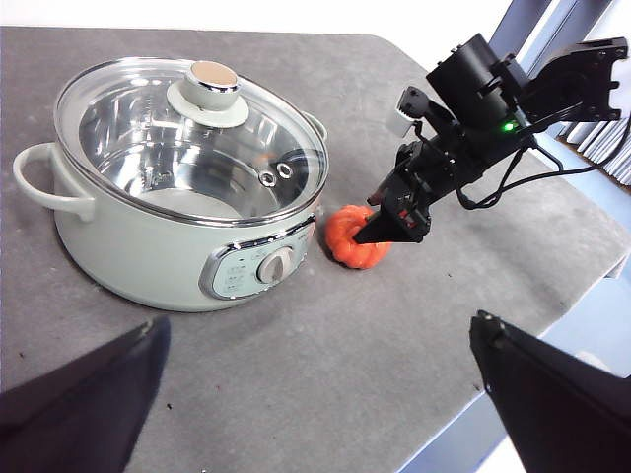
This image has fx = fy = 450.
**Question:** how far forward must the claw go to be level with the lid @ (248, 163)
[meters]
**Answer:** Roughly 0.396 meters.

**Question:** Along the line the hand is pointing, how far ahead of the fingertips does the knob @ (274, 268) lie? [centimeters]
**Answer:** Roughly 25.5 centimeters.

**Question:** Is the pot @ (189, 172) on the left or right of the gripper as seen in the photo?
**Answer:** Left.

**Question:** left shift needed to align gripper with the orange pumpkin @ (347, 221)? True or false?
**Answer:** False.

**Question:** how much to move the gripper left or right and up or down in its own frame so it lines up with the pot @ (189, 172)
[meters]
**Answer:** Left 0.155 meters and down 0.041 meters.

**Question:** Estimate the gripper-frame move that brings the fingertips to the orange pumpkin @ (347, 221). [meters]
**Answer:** Right 0.030 meters, down 0.099 meters and forward 0.396 meters.

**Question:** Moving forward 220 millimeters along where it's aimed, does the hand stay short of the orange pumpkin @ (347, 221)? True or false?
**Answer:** True.

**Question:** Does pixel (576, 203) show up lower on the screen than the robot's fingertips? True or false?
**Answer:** False.

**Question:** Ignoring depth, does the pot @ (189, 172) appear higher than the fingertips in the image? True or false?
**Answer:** True.

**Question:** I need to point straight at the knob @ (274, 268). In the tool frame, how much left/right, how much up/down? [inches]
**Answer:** Left 1.7 inches and down 3.8 inches.

